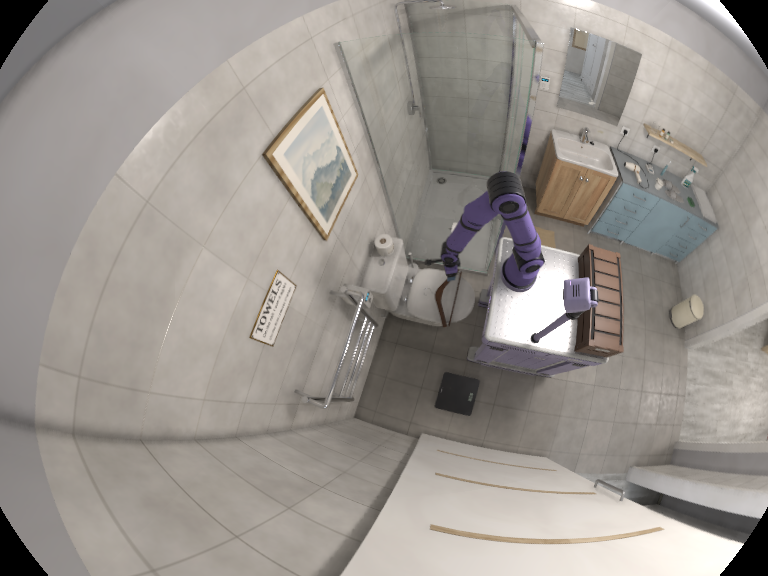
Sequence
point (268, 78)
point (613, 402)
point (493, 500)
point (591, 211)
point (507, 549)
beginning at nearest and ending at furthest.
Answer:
1. point (507, 549)
2. point (268, 78)
3. point (493, 500)
4. point (613, 402)
5. point (591, 211)

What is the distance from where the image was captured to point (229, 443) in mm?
674

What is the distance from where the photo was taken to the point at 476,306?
85.26 inches

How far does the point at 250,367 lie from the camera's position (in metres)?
0.809

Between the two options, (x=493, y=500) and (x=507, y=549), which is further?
(x=493, y=500)

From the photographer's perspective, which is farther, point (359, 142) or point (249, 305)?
point (359, 142)

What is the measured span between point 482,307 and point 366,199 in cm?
135.1

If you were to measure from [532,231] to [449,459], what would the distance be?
1.186m

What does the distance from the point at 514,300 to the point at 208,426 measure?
4.463ft

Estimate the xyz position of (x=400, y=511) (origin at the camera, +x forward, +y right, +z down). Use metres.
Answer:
(0.522, 0.043, 0.582)

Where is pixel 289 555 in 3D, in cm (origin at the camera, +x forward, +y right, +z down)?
(28.9, -17.4, 49.1)

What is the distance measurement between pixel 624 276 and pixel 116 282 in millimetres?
3358

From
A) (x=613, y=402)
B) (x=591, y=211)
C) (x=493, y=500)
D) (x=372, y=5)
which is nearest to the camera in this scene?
(x=493, y=500)

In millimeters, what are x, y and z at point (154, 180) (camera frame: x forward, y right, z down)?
(383, -486, -227)

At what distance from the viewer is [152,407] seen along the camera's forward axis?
1.446 feet

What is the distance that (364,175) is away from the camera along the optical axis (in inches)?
52.53

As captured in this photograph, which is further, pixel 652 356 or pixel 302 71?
pixel 652 356

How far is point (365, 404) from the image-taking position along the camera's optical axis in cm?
203.9

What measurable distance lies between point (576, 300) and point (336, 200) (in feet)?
3.204

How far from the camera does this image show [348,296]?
3.913 feet

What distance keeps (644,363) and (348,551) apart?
2.786m

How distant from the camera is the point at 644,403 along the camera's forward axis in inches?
56.19

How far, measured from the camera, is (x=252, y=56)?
0.477 metres
